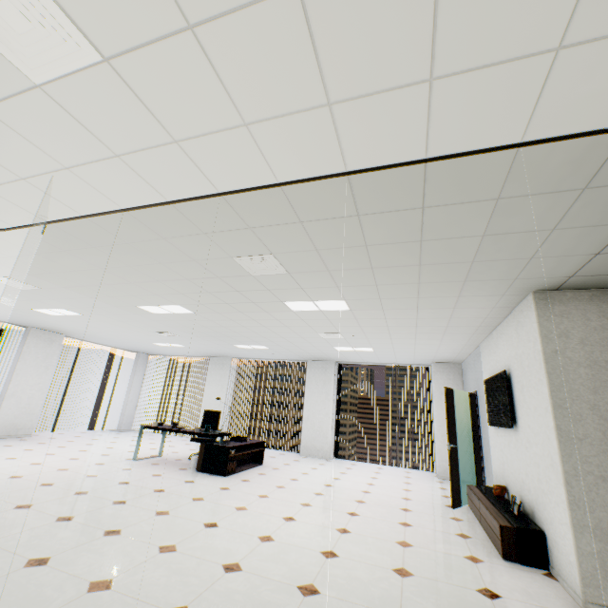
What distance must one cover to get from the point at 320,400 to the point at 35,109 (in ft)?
31.2

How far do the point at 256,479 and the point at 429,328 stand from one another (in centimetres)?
456

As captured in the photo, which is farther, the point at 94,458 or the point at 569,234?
the point at 94,458

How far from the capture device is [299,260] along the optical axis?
3377 mm

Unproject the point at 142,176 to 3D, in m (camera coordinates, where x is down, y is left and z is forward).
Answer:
(-0.95, 1.20, 2.27)

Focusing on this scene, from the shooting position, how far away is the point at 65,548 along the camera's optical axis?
292cm

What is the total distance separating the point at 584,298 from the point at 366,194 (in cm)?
305

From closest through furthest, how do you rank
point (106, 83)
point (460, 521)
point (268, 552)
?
point (106, 83), point (268, 552), point (460, 521)

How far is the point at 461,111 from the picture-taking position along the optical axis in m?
1.59

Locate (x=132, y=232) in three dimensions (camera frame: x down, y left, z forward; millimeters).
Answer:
(-728, 1740, 3084)

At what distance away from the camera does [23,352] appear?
8.64m

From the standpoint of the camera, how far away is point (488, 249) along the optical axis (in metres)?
2.83

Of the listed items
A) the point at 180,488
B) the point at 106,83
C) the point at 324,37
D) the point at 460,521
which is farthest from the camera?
the point at 180,488

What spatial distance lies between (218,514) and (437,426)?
6.38 metres

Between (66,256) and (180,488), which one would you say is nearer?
(66,256)

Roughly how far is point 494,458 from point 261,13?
22.4 feet

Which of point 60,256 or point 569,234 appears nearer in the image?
point 569,234

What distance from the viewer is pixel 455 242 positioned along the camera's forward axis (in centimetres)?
277

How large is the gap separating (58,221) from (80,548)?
126 inches

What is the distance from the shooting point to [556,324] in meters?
3.44

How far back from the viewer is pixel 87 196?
256cm

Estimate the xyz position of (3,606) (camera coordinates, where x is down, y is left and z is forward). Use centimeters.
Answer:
(209, 208, 210)

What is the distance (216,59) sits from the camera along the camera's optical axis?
145 cm
